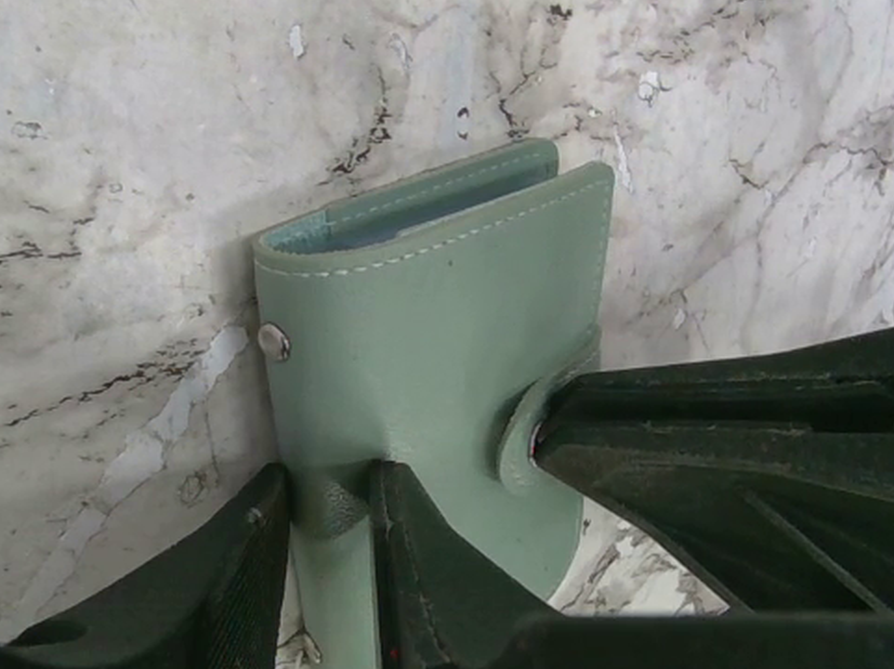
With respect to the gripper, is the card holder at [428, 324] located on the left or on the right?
Going by the photo, right.
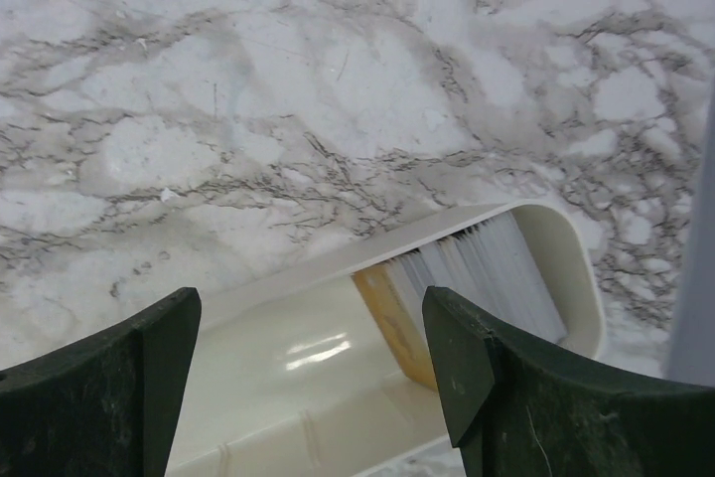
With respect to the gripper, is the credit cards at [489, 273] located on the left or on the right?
Going by the photo, right.
